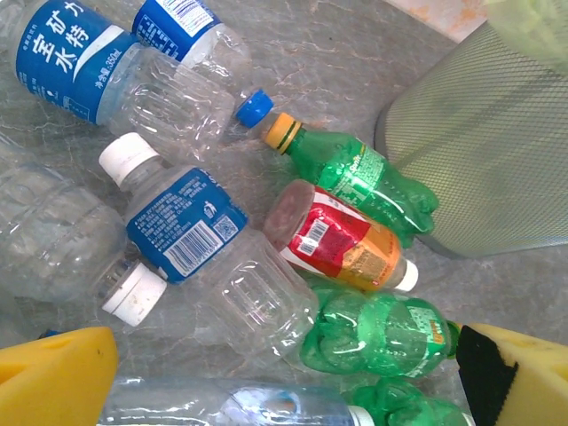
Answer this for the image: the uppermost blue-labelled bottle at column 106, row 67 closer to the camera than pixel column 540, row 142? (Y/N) Y
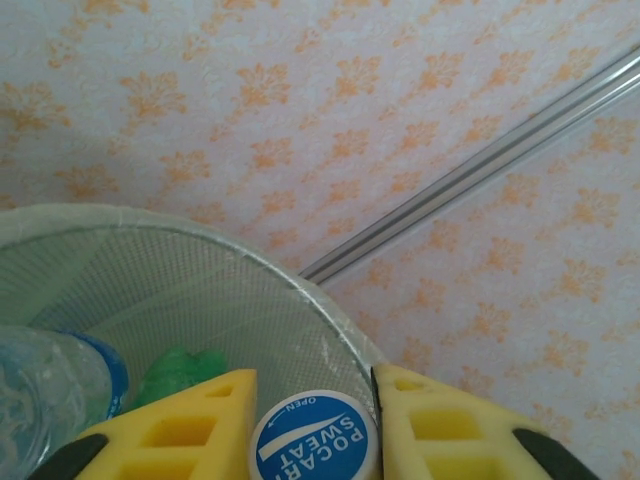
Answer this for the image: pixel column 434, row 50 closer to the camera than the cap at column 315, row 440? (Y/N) N
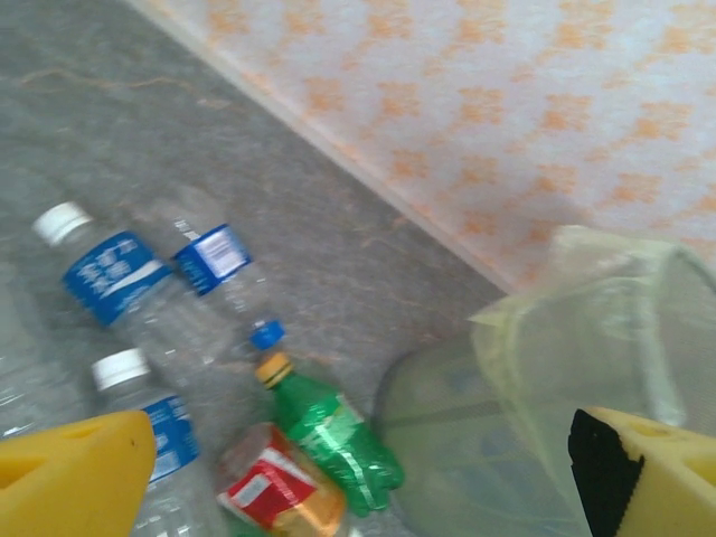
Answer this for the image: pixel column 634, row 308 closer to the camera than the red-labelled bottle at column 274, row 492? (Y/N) Y
